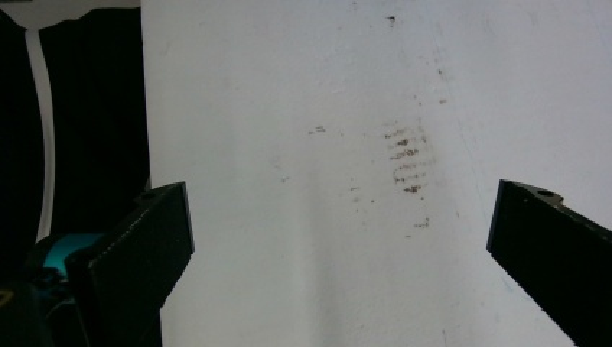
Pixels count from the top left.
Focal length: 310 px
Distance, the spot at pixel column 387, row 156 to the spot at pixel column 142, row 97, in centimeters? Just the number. 29.2
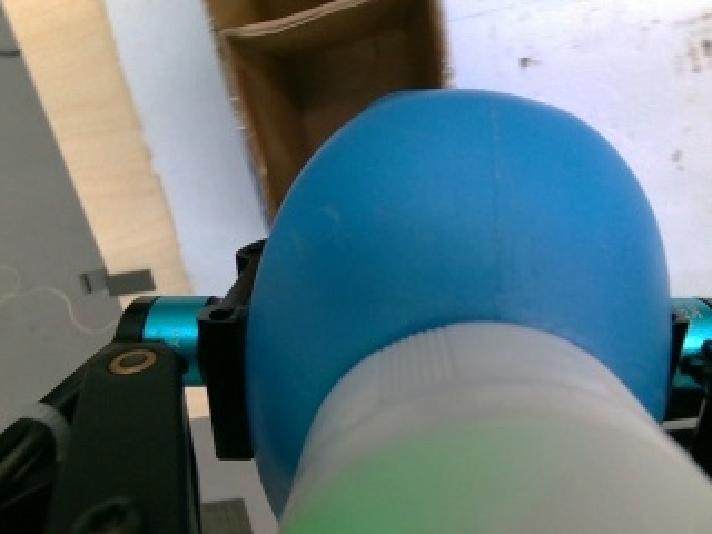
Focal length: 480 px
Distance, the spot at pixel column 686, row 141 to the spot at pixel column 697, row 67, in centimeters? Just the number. 5.4
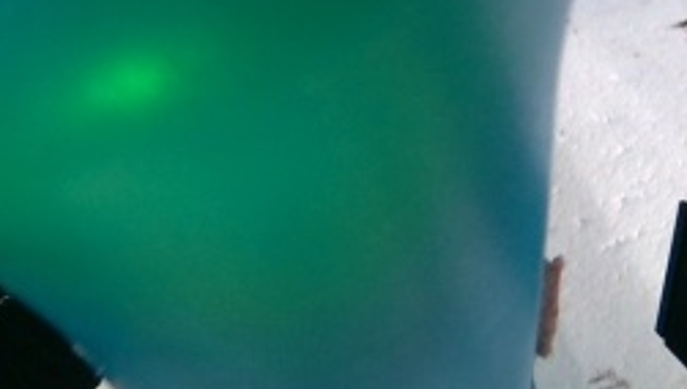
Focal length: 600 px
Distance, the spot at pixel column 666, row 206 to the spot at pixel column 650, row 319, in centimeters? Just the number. 3.9
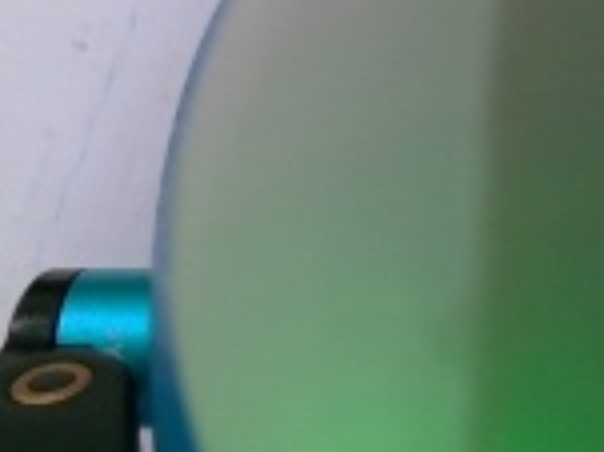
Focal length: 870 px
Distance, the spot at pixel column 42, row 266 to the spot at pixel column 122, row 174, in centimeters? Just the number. 3.6
